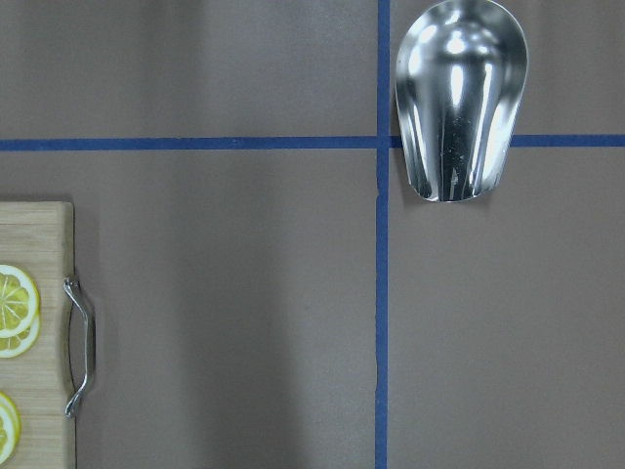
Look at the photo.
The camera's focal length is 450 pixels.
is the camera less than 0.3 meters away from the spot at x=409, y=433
No.
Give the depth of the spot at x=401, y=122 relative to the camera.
Its depth is about 0.349 meters.
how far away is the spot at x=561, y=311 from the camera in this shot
About 0.369 meters.
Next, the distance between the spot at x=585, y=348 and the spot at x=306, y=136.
~0.288 meters
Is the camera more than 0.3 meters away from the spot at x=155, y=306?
Yes.
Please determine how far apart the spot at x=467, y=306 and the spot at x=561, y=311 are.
roughly 0.076 meters
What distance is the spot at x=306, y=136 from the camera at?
0.375 meters, roughly.
